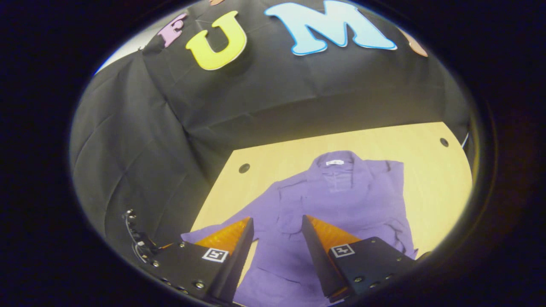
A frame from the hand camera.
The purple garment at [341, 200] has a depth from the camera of 29.3 cm.
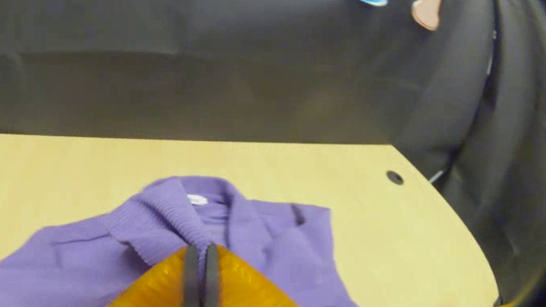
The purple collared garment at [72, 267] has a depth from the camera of 17.6 cm.
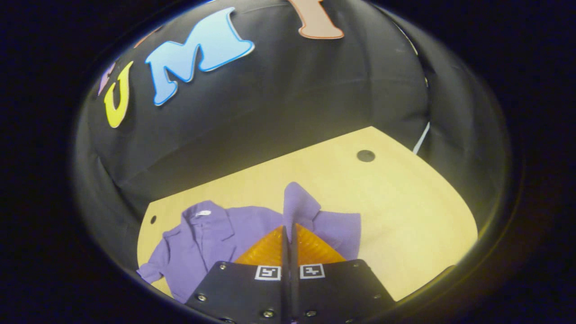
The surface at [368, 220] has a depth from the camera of 20.3 cm.
